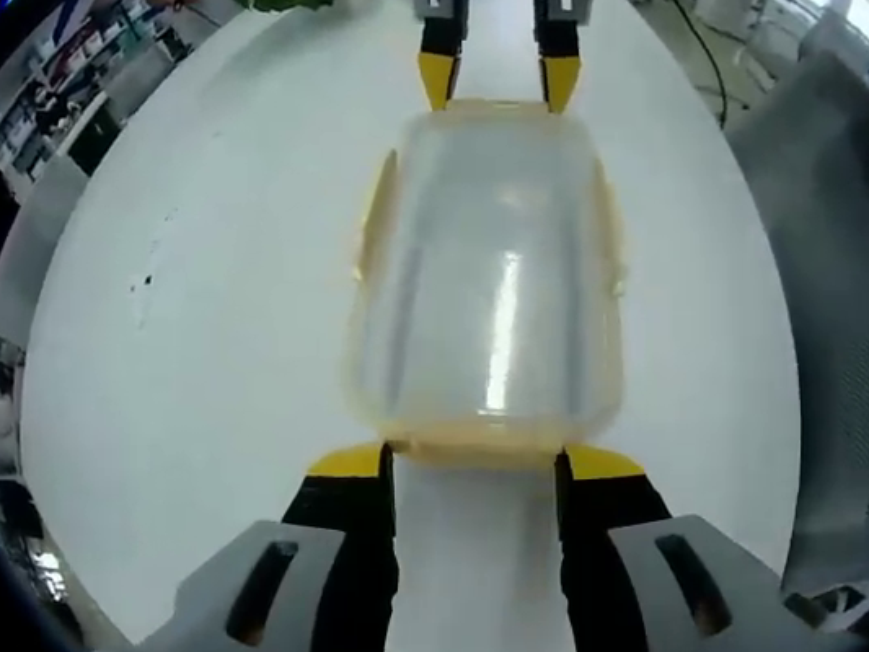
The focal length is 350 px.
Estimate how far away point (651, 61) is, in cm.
33.8
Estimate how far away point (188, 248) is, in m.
0.25
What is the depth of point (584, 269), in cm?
21.7
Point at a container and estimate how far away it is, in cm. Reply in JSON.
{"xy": [485, 331], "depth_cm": 20.6}
